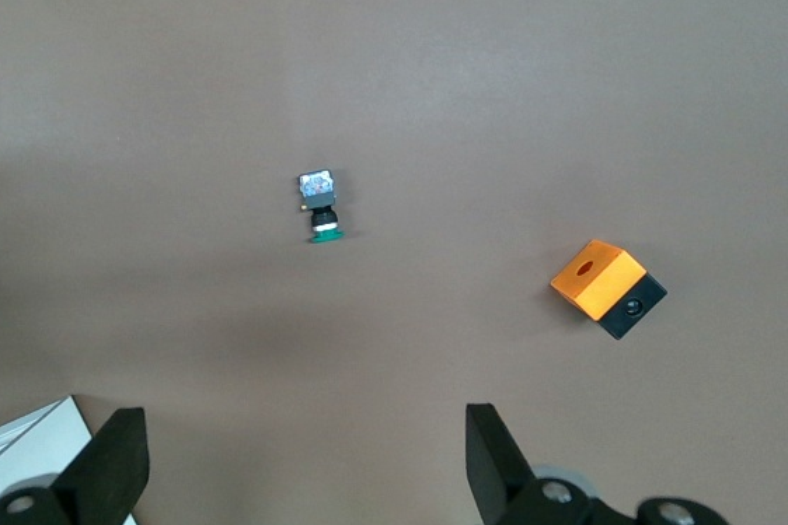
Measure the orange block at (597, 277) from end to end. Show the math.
Physical span ≈ 7.4 cm
Endpoints: (572, 303), (624, 251)
Apparent span = √((624 - 572)² + (303 - 251)²) = 74 px
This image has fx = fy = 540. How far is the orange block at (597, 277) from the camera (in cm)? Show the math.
Distance = focal length × physical span / apparent span = 540 × 7.4 / 74 = 54.0 cm
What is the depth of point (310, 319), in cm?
64.0
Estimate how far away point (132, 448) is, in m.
0.14
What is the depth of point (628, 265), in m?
0.54
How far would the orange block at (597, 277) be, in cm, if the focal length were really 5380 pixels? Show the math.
Distance = focal length × physical span / apparent span = 5380 × 7.4 / 74 = 538.0 cm
